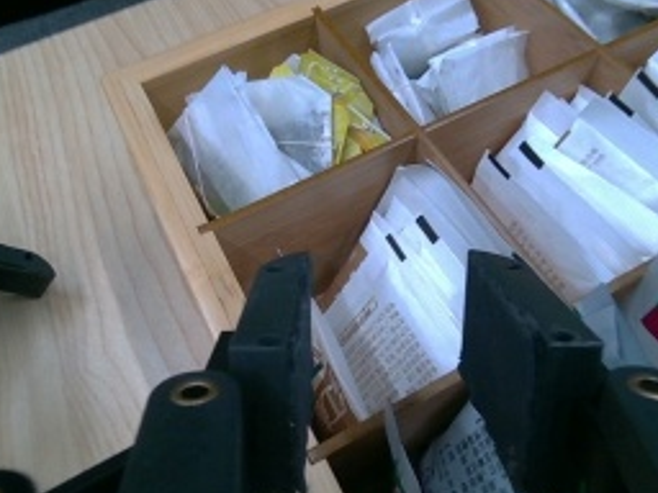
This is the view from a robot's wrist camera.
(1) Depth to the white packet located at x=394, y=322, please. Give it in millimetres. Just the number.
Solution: 159
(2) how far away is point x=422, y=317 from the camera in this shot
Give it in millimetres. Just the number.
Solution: 153
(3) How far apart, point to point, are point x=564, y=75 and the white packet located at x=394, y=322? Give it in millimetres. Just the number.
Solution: 98
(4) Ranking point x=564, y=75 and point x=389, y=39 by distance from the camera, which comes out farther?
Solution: point x=389, y=39
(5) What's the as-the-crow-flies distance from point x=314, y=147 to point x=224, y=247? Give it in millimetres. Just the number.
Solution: 47
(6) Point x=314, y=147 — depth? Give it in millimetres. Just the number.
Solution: 186
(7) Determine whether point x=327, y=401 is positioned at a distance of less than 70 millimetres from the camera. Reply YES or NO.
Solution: NO
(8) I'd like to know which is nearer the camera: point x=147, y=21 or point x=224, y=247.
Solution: point x=224, y=247
